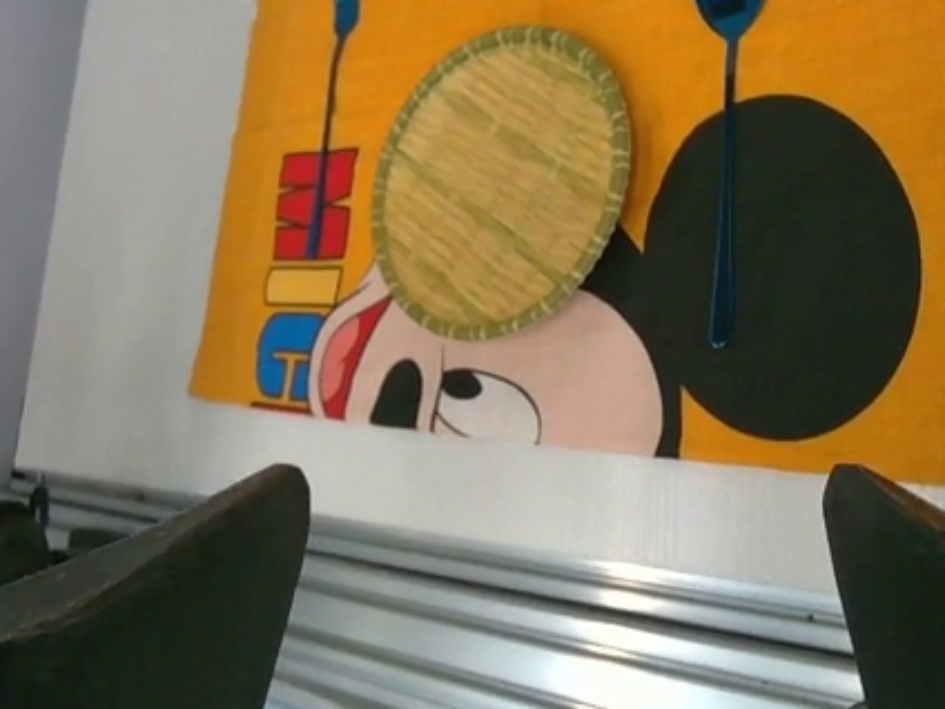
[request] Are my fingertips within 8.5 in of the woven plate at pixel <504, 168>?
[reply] No.
